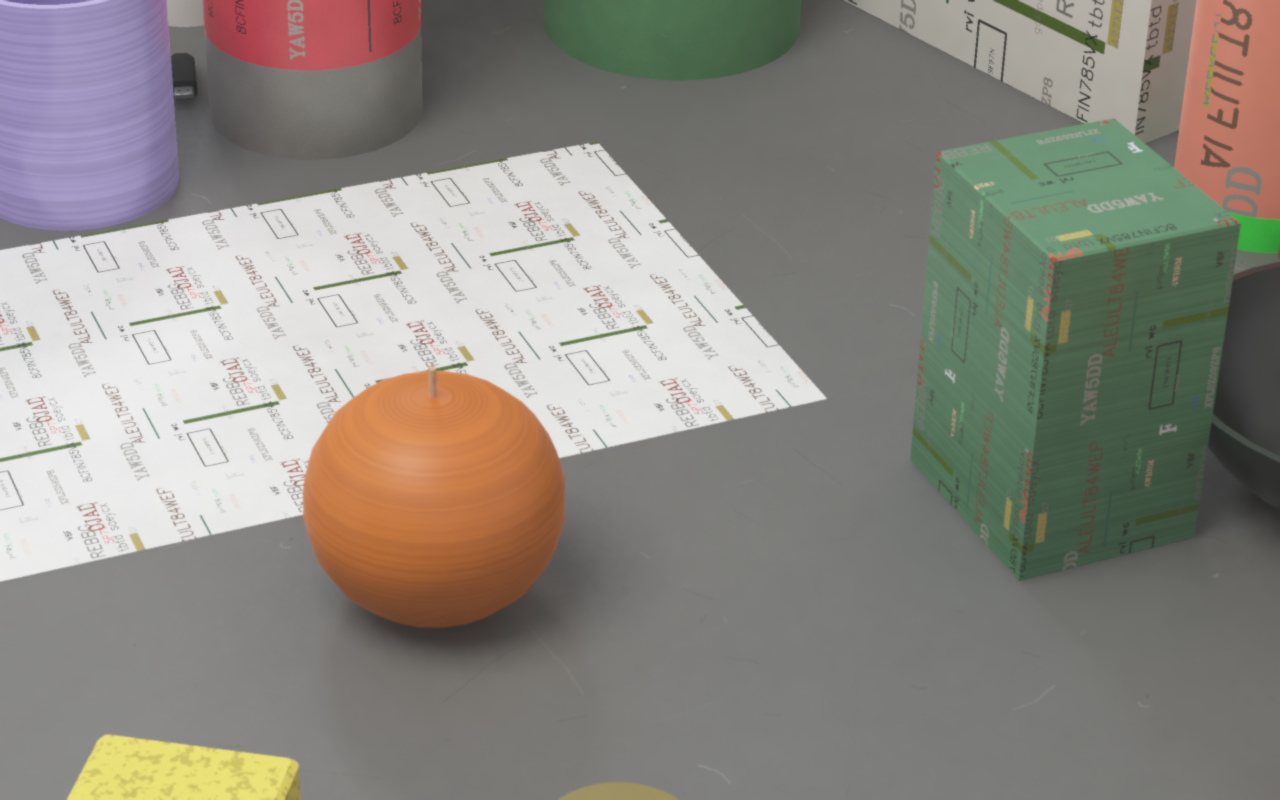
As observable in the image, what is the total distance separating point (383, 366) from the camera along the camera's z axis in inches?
41.74

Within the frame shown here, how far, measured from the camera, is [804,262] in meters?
1.130

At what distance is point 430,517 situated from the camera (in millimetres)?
884

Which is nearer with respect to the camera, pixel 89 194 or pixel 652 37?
pixel 89 194

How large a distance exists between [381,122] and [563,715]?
374mm

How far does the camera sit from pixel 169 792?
0.811 m

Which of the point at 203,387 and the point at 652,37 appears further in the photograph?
the point at 652,37

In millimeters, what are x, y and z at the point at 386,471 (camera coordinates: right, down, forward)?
(-76, 21, 887)

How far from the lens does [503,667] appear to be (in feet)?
3.000

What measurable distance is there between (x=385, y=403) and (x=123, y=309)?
220 millimetres

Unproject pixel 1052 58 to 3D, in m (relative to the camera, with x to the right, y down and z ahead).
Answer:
(0.172, -0.143, 1.234)

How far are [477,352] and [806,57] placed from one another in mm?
281

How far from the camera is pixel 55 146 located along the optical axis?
3.673ft

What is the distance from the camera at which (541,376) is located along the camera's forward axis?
1057 millimetres

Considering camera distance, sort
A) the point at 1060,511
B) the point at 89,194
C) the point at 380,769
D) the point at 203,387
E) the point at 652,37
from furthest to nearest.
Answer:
the point at 652,37, the point at 89,194, the point at 203,387, the point at 1060,511, the point at 380,769

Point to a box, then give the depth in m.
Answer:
(1070, 344), 0.913 m

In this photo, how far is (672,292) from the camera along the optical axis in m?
1.109

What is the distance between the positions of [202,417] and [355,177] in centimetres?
18.2
